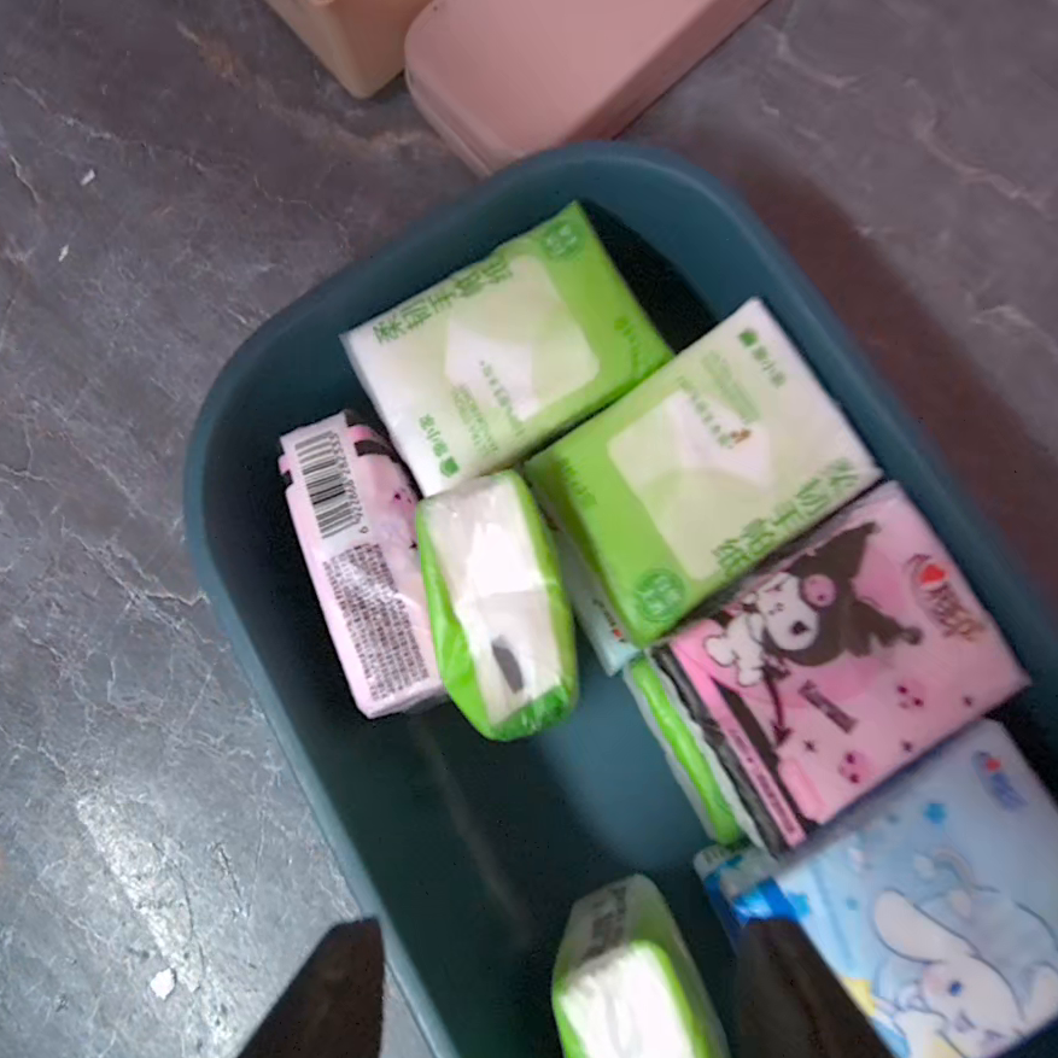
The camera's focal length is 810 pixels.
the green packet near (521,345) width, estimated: 5.0 cm
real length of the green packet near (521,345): 7.1 cm
